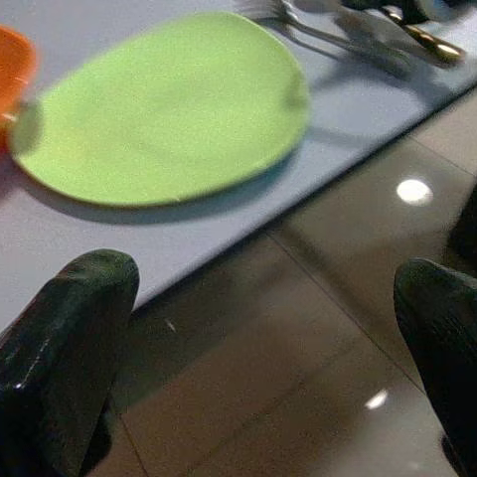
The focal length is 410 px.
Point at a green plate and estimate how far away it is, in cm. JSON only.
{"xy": [192, 106], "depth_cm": 31.1}
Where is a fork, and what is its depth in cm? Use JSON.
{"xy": [384, 57], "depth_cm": 30.7}
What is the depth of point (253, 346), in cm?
87.1
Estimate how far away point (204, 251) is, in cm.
23.0
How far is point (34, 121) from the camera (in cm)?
31.3
